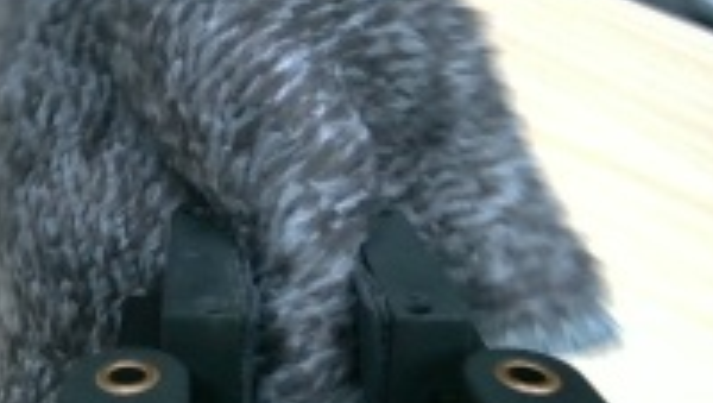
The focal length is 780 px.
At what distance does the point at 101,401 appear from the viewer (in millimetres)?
63

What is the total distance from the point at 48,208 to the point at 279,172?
0.101 feet

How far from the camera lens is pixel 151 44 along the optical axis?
8.6 cm

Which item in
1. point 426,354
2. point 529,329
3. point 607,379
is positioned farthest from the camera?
point 607,379

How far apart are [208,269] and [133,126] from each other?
0.023 m

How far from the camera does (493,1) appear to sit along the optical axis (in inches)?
15.56

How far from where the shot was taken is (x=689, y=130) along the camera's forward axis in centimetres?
38.0

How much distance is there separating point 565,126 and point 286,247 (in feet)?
0.957

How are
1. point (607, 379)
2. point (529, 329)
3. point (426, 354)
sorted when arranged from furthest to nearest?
point (607, 379)
point (529, 329)
point (426, 354)

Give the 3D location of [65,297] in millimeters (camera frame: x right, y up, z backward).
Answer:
(-36, -12, -92)

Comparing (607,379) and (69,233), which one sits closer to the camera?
(69,233)

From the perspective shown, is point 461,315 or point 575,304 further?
point 575,304

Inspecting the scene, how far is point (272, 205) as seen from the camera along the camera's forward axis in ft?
0.272

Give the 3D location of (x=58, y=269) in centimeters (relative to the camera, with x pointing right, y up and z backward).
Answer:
(-3.7, -0.8, -9.2)

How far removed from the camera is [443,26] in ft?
0.310

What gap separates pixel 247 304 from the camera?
79mm

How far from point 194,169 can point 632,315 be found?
9.89 inches

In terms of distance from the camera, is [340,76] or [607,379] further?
[607,379]

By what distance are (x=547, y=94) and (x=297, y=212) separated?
0.980 feet

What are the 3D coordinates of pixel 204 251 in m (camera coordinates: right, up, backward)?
(-0.017, -0.005, -0.083)

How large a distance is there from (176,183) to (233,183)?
0.034ft

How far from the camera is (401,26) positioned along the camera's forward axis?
0.091 m

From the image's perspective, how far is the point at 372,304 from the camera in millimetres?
79
